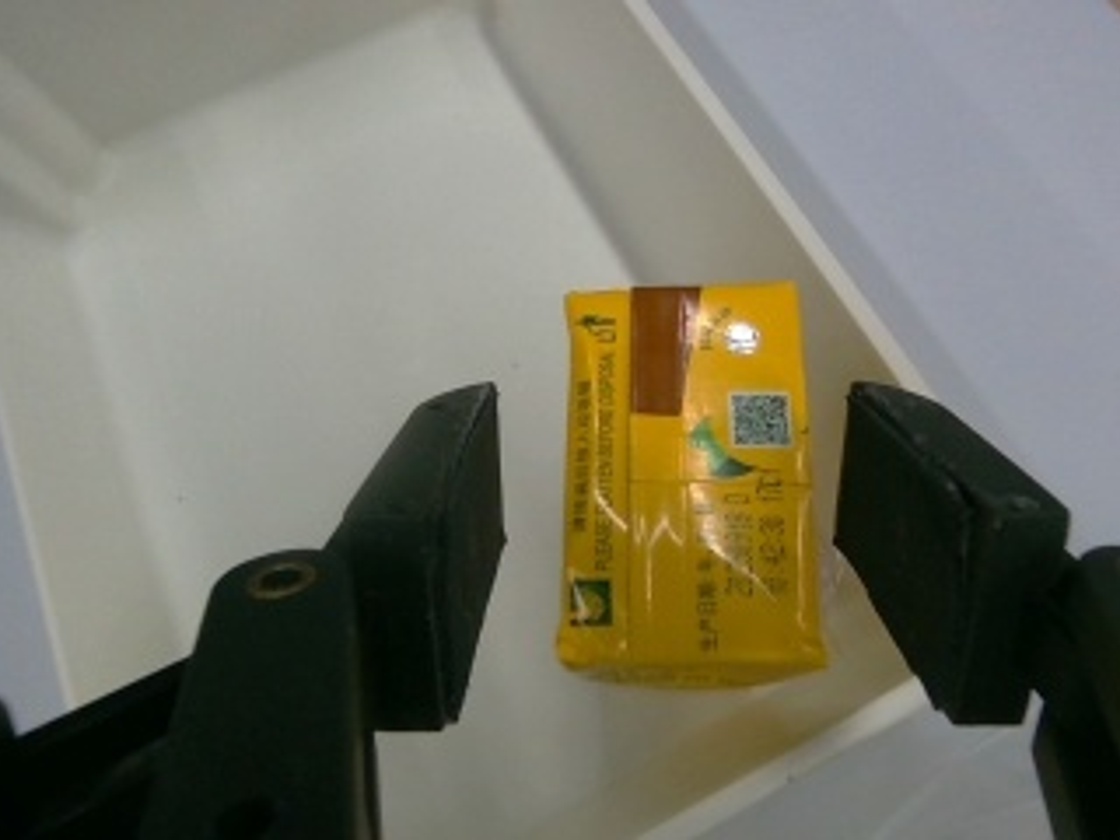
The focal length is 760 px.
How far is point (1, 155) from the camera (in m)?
0.242
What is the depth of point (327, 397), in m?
0.243
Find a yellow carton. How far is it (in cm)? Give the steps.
Position in the image: (687, 540)
Opposite edges: (563, 490), (808, 482)
Size in pixels = √((808 − 563)² + (490 − 482)²) = 245 px
True size ≈ 3.8 cm
Distance = focal length × true size / size in pixels = 760 × 3.8 / 245 = 11.8 cm
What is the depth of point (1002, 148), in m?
0.270
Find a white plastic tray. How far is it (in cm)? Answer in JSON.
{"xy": [288, 201], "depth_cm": 27.1}
